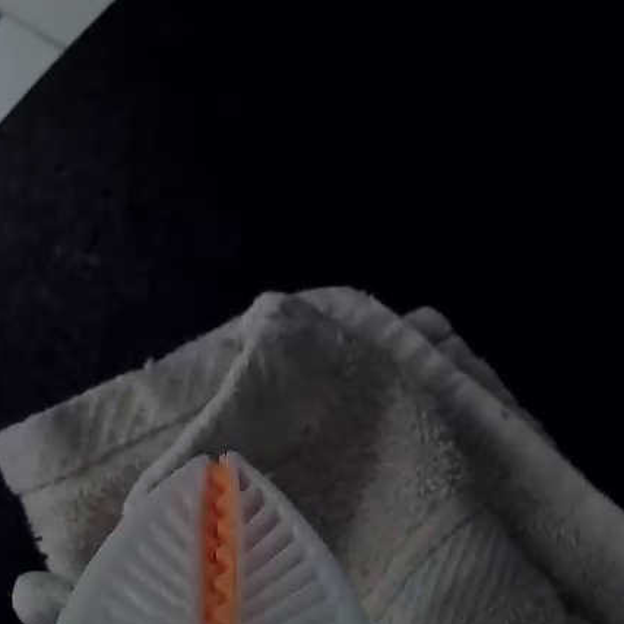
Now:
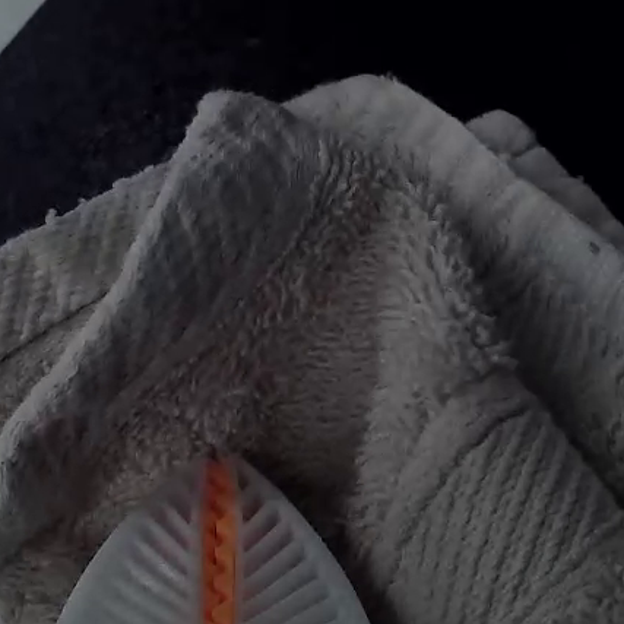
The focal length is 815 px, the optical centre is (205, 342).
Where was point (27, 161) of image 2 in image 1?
[20, 281]
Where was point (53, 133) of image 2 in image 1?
[43, 258]
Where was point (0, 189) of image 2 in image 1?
out of view
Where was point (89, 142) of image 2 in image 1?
[84, 275]
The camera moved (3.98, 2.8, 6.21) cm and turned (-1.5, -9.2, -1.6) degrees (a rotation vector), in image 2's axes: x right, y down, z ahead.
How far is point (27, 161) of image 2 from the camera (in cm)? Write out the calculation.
In image 1: (20, 281)
Lens distortion: too large to triangulate
Estimated depth: about 26.9 cm
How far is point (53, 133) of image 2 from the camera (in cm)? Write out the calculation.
In image 1: (43, 258)
Lens distortion: too large to triangulate
Estimated depth: about 26.5 cm
